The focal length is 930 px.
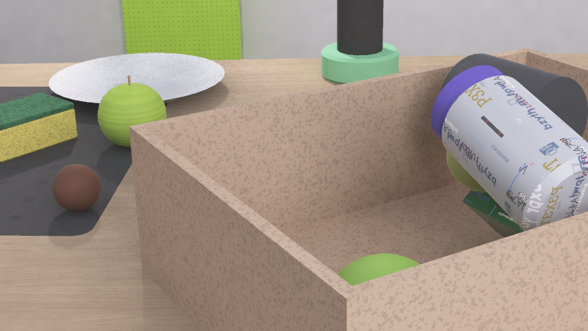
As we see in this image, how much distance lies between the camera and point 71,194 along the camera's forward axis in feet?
2.698

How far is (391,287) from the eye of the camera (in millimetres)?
473

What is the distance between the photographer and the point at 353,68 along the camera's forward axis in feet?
3.842

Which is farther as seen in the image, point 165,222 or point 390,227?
point 390,227

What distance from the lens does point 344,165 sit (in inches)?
31.75

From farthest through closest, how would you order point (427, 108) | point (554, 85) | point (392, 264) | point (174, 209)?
point (427, 108) > point (554, 85) > point (174, 209) > point (392, 264)

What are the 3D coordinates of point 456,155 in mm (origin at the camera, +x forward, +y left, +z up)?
(630, -110, 6)

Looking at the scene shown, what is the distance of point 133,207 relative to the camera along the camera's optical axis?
2.797 feet

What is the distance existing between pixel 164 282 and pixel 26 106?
0.385 metres

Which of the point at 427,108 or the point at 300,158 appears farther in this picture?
the point at 427,108

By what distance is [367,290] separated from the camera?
468mm

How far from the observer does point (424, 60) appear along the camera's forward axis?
1.282 meters

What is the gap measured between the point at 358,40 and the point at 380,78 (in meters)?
0.385

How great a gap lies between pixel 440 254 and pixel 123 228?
276 mm

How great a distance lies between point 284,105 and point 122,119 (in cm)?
26.3

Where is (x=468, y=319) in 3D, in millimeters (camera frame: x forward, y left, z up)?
(511, -96, -85)

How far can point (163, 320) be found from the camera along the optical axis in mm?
672
